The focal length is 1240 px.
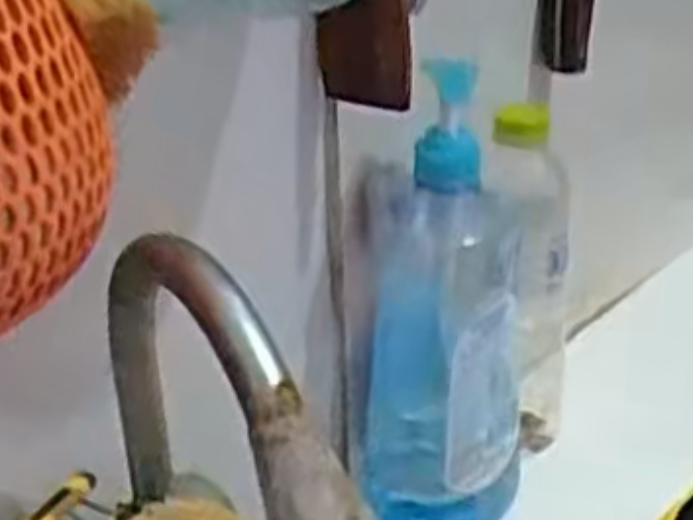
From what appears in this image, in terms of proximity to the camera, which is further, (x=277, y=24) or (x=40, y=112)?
(x=277, y=24)

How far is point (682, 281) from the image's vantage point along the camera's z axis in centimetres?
103.0

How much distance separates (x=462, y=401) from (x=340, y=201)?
0.129 metres

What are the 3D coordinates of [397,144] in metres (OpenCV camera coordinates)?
(0.027, -0.060, 0.649)

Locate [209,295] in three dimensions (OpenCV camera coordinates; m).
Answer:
(-0.044, 0.012, 0.408)

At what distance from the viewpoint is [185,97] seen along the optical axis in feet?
2.070

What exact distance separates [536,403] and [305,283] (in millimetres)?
231

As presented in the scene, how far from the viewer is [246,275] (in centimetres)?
69.2

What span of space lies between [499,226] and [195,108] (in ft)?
0.585

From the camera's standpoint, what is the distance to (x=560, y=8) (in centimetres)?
86.5

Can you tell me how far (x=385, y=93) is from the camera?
0.622 m

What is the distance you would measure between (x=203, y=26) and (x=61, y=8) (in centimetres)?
18.7

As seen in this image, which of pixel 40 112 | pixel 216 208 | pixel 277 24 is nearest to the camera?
pixel 40 112

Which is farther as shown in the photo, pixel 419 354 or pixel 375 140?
pixel 419 354

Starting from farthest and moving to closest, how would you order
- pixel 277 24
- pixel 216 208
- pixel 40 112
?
pixel 216 208 > pixel 277 24 > pixel 40 112

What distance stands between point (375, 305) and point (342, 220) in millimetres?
57

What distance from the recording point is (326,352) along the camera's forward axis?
0.718m

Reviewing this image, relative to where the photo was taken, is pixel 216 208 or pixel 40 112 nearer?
pixel 40 112

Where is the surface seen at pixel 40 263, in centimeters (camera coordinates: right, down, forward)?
(-9.7, 0.1, 40.4)

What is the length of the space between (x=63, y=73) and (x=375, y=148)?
263 millimetres

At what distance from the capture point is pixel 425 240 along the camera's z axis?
27.03 inches

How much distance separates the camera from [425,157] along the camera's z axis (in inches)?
25.82

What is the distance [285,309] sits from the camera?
70.4 centimetres
